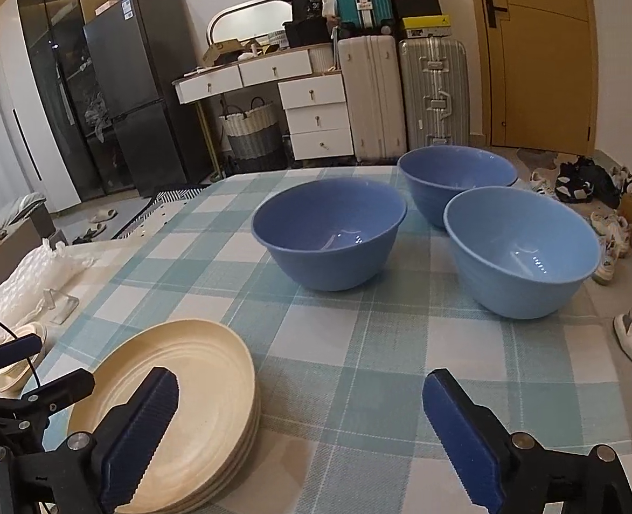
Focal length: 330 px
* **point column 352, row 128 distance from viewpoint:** 1.94 metres
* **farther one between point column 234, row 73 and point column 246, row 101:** point column 246, row 101
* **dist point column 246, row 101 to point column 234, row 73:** 0.39 metres
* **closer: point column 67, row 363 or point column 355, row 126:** point column 67, row 363
